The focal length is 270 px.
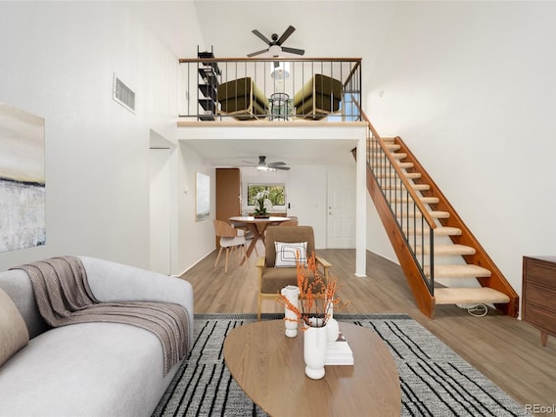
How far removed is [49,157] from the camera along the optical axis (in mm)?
1859

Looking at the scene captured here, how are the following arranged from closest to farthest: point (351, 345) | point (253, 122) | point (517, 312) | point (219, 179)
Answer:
point (351, 345) → point (517, 312) → point (253, 122) → point (219, 179)

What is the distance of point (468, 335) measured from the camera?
7.97 ft

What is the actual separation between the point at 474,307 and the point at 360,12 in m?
6.41

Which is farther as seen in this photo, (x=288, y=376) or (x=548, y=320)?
(x=548, y=320)

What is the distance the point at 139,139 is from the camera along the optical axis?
3.14 meters

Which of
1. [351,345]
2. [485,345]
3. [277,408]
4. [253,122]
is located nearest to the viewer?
[277,408]

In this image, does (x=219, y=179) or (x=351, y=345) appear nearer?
(x=351, y=345)

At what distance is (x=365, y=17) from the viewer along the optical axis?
624 centimetres

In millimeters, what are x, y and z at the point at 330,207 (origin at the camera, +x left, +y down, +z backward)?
(-1438, -41, -7364)

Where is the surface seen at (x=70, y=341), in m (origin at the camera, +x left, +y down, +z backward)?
(1.01, 0.65, -1.29)

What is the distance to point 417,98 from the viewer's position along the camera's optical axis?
16.4 ft

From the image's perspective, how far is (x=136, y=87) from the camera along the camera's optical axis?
10.1 feet

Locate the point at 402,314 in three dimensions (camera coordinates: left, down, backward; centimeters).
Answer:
(-131, 112, -283)

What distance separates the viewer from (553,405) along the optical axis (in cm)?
158

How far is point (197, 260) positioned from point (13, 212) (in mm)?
3800

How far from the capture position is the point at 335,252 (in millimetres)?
6669

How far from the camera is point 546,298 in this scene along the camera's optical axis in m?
2.06

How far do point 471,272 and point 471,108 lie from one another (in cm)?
216

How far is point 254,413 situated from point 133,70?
3.42 meters

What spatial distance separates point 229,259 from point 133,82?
11.3 feet

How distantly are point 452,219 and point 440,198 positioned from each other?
1.53ft
